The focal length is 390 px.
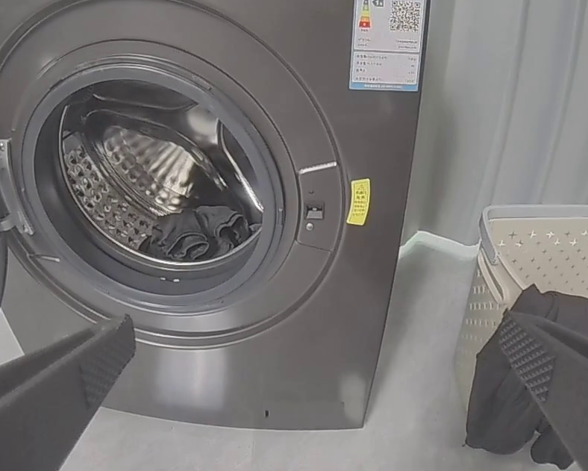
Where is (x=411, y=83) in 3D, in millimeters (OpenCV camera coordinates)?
(114, -142, 341)

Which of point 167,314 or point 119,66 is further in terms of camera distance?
point 167,314

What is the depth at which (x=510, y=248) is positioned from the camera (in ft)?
2.308

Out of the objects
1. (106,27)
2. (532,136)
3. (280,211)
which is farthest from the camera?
(532,136)

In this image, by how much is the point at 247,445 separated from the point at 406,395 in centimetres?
31.4

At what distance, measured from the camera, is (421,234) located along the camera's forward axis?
118.9 centimetres

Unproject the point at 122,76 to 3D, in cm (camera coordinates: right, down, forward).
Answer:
(-17.6, -15.2, 35.1)

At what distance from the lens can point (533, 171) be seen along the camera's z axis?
39.39 inches

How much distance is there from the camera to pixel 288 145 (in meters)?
0.394

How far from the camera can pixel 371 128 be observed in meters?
0.371

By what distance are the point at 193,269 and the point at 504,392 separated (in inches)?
18.54

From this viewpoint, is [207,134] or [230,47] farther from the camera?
[207,134]

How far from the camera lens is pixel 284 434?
2.303 ft

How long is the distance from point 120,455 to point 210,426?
6.63 inches

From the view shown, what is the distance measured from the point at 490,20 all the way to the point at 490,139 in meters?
0.315

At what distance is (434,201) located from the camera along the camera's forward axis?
112.6 cm

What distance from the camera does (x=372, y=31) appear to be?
0.314 metres

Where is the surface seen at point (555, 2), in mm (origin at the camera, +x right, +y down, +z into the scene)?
(679, -555, 744)

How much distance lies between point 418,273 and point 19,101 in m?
0.984

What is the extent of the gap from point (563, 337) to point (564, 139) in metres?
1.194

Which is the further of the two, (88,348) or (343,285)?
(343,285)

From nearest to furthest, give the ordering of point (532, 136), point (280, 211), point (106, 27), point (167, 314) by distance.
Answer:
point (106, 27), point (280, 211), point (167, 314), point (532, 136)

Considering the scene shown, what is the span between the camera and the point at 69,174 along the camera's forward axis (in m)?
0.515
